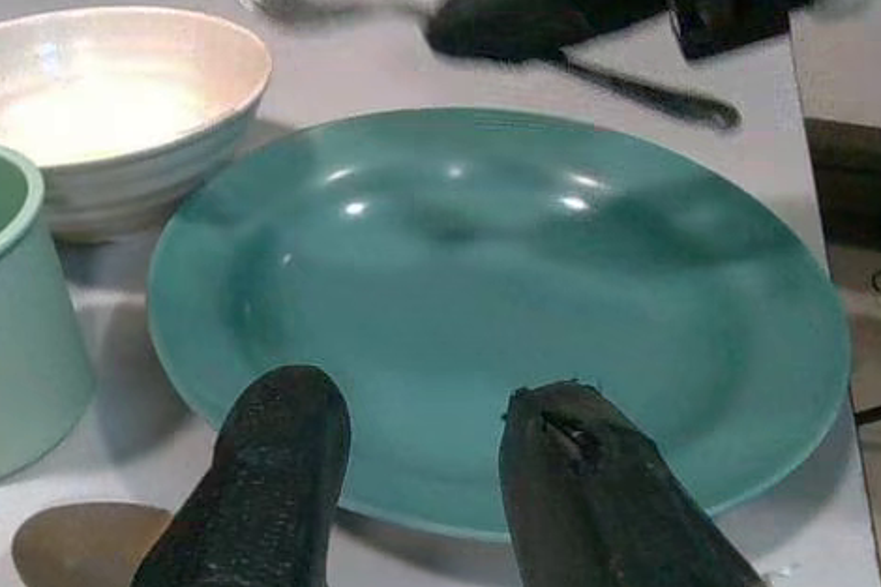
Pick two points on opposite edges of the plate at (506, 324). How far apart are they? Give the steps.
Actual size ≈ 22.4 cm
Edge pixels: (150, 324), (844, 324)
Size in pixels = 844 − 150 = 694 px
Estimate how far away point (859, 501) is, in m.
0.233
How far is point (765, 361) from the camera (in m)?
0.247
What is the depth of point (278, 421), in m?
0.084
